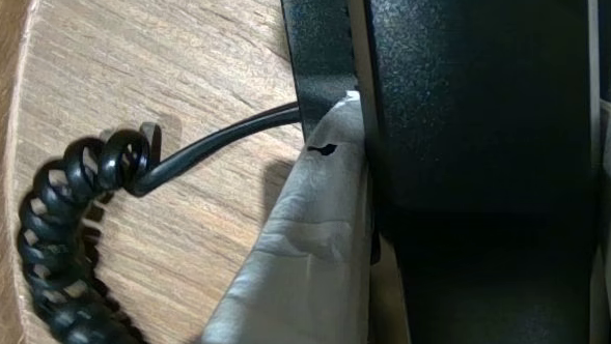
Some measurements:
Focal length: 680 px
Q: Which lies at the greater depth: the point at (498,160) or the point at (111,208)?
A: the point at (111,208)
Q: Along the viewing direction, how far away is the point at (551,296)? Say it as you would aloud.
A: nine centimetres
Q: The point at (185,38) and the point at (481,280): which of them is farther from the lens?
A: the point at (185,38)
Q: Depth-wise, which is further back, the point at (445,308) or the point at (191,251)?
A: the point at (191,251)
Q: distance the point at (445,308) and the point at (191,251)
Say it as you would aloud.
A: twelve centimetres
